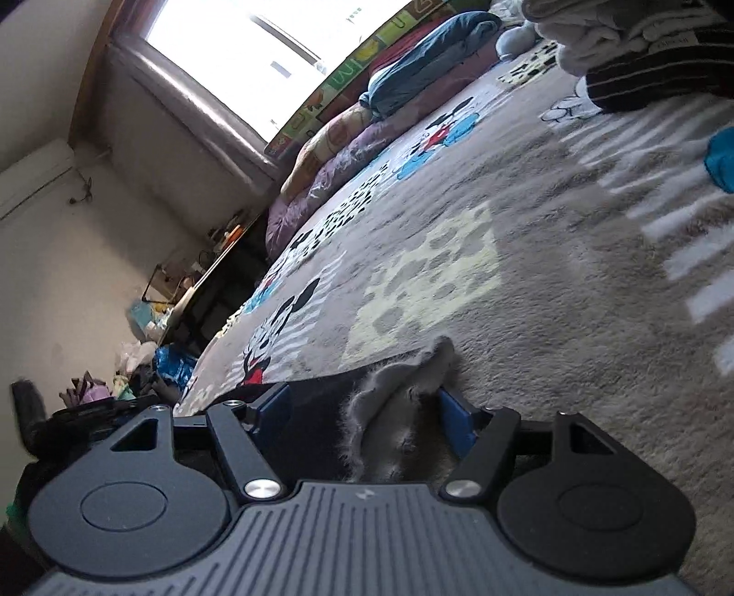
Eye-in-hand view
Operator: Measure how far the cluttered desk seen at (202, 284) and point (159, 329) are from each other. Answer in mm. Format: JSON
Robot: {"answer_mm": 311}
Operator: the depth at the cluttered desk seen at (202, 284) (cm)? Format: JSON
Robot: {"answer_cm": 145.2}
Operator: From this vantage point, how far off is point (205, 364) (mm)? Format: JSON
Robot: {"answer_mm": 869}
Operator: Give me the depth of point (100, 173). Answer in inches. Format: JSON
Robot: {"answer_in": 68.8}
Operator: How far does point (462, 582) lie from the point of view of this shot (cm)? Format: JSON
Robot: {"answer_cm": 3.4}
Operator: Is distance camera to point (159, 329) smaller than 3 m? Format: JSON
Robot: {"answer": true}
